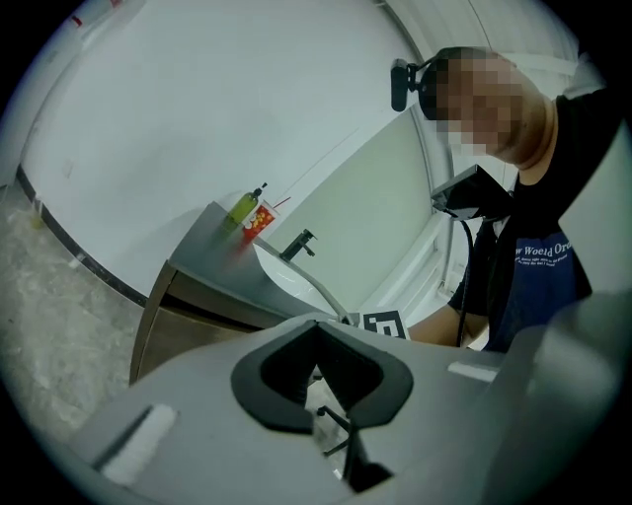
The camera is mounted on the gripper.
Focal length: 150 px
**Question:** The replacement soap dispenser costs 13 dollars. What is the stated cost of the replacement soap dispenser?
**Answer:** 13 dollars

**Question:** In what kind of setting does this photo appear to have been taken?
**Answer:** The photo appears to have been taken indoors, in a washing area with a sink and a mirror against a white wall.

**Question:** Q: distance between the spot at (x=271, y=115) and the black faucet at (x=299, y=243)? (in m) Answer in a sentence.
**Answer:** From the spot at (x=271, y=115) to the black faucet at (x=299, y=243) it is 0.58 meters.

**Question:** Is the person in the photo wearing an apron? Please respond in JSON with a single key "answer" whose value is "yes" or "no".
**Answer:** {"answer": "yes"}

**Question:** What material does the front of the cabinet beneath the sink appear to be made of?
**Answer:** Brownish metal or wood

